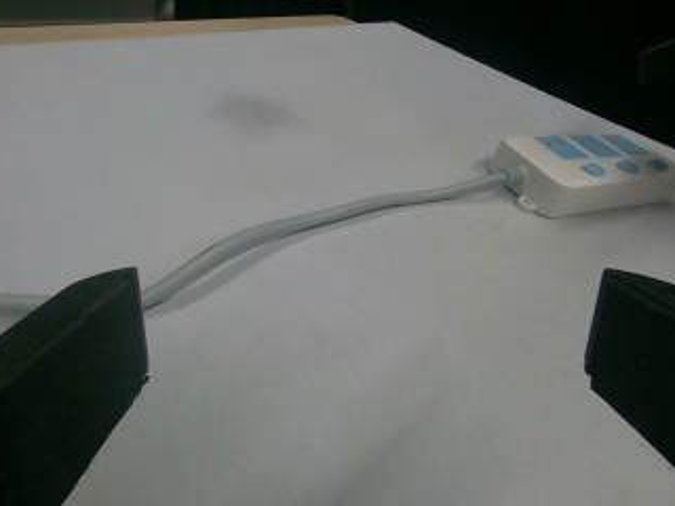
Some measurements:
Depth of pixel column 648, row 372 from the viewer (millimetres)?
Maybe 74 mm.
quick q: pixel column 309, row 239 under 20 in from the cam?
yes
